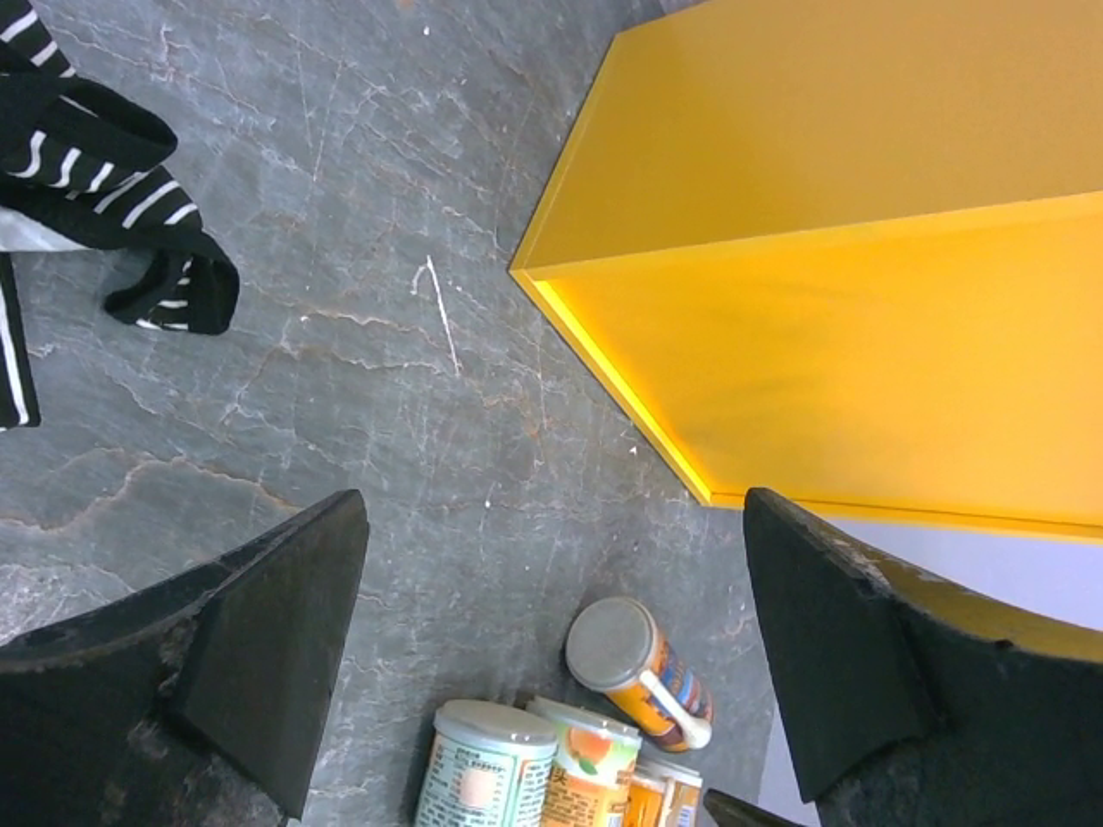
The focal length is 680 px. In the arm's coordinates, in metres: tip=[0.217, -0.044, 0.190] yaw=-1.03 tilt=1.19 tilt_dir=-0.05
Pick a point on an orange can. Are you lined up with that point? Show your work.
Orange can: pixel (623, 655)
Going straight down, the gripper lands at: (164, 464)
Error right in the picture ≈ 0.265 m
Error up in the picture ≈ -0.142 m
Picture right, in the arm's axes = (cos(yaw), sin(yaw)) = (cos(-1.03), sin(-1.03)) = (0.515, -0.857)
Picture up, in the arm's axes = (-sin(yaw), cos(yaw)) = (0.857, 0.515)
Move = error right × picture right + error up × picture up = 0.265 × (0.515, -0.857) + (-0.142) × (0.857, 0.515) = (0.015, -0.300) m
Goal = tip + move = (0.217, -0.044) + (0.015, -0.300) = (0.232, -0.344) m
Distance to move = √(0.015² + (-0.300)²) = 0.300 m
Lined up (within 0.02 m)? 0.300 ≥ 0.02, so no
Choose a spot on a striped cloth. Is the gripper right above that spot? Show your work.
Striped cloth: pixel (87, 181)
Going straight down, the gripper lands at: (164, 464)
Error right in the picture ≈ -0.036 m
Error up in the picture ≈ 0.093 m
Picture right, in the arm's axes = (cos(yaw), sin(yaw)) = (cos(-1.03), sin(-1.03)) = (0.515, -0.857)
Picture up, in the arm's axes = (-sin(yaw), cos(yaw)) = (0.857, 0.515)
Move = error right × picture right + error up × picture up = -0.036 × (0.515, -0.857) + 0.093 × (0.857, 0.515) = (0.061, 0.079) m
Goal = tip + move = (0.217, -0.044) + (0.061, 0.079) = (0.278, 0.035) m
Distance to move = √(0.061² + 0.079²) = 0.100 m
Lined up (within 0.02 m)? 0.100 ≥ 0.02, so no
